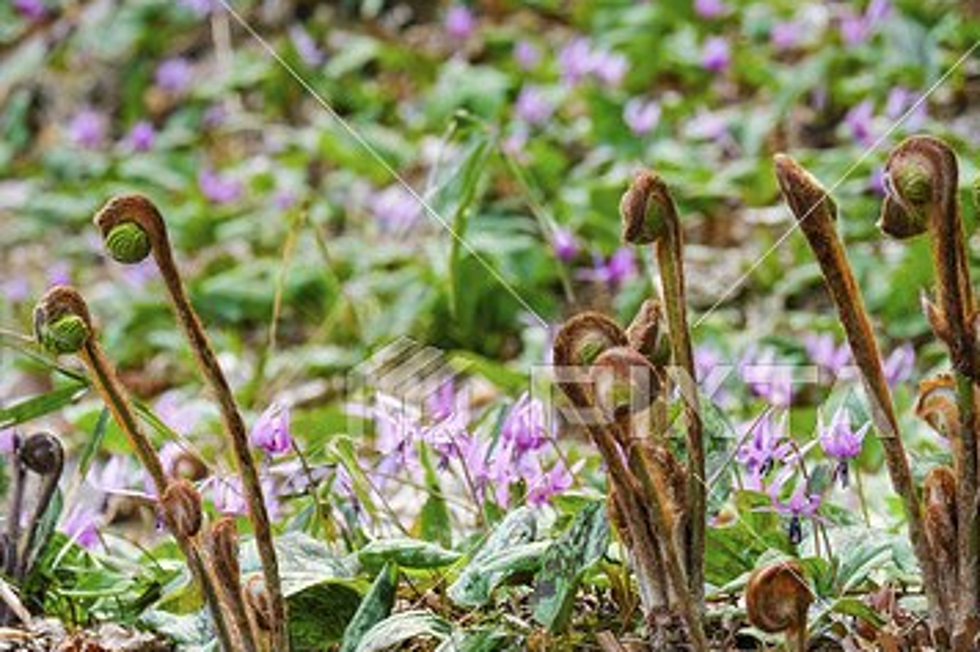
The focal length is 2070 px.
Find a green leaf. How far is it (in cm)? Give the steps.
Pixel: (571, 565)
Endpoints: (540, 623), (601, 502)
Apparent size = √((601 - 540)² + (623 - 502)²) = 136 px
Actual size ≈ 6.7 cm
Depth = focal length × actual size / apparent size = 2070 × 6.7 / 136 = 102.0 cm
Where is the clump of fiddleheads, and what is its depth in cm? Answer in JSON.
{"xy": [642, 433], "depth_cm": 91.3}
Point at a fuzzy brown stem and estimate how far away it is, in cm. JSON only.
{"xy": [227, 414], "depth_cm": 95.1}
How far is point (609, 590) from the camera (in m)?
1.112
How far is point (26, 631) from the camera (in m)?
1.199
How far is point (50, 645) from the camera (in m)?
1.190
